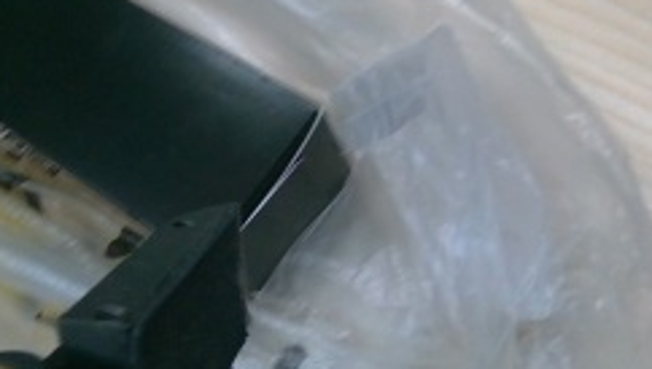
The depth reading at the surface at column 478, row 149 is 192 mm.
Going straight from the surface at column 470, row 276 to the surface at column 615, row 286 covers 45 mm.
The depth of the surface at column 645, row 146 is 182 mm.
